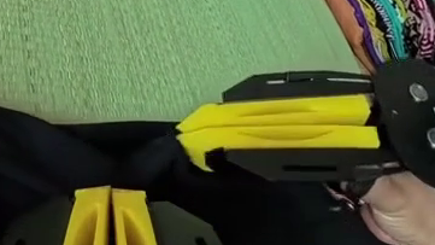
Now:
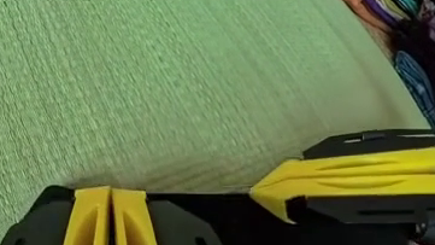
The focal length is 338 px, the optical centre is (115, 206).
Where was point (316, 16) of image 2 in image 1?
[321, 37]
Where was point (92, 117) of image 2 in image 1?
[161, 19]
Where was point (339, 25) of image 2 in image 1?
[337, 52]
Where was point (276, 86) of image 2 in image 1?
[282, 62]
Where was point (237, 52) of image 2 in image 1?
[260, 30]
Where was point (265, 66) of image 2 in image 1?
[277, 48]
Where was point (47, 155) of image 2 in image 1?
[130, 25]
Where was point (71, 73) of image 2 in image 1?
out of view
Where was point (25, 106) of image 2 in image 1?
out of view
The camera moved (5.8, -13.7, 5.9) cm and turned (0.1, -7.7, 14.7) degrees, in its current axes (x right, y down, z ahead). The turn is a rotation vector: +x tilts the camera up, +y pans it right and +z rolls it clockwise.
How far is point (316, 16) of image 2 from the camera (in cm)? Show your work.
Match in image 1: (321, 37)
Lens distortion: too large to triangulate
Depth: about 47.3 cm
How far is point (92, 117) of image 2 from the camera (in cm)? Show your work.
Match in image 1: (161, 19)
Lens distortion: too large to triangulate
Depth: about 25.6 cm
